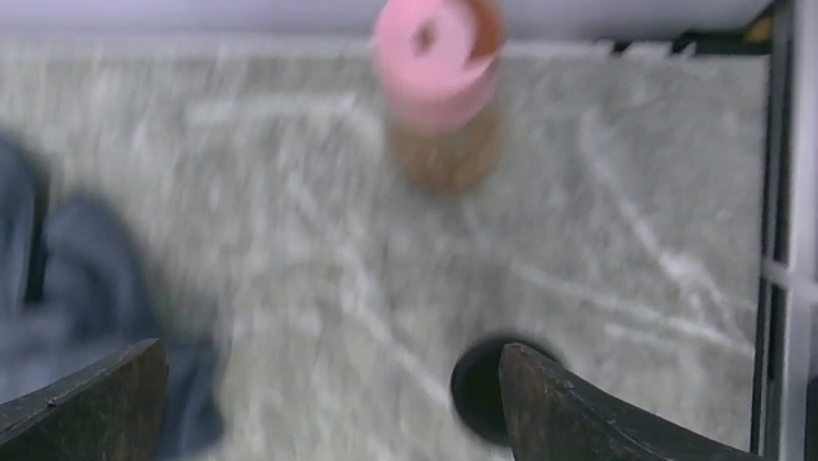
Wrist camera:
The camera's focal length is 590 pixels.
(1) The small spice jar at (x=440, y=29), left or right of the fingertips, and how much? I need it in mm.
Solution: Right by 37 millimeters.
(2) How far is the small spice jar at (x=440, y=29) from where the picture was taken? I need it in mm.
Solution: 212 millimeters.
